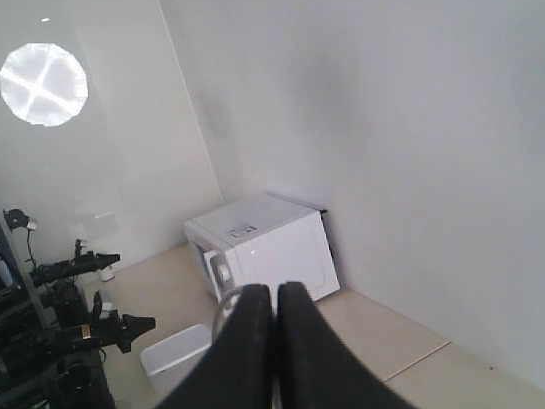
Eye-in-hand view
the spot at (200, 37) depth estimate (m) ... 1.7
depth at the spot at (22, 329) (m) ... 1.5
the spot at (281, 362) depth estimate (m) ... 0.1
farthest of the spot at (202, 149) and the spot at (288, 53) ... spot at (202, 149)
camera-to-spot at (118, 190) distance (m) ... 2.0
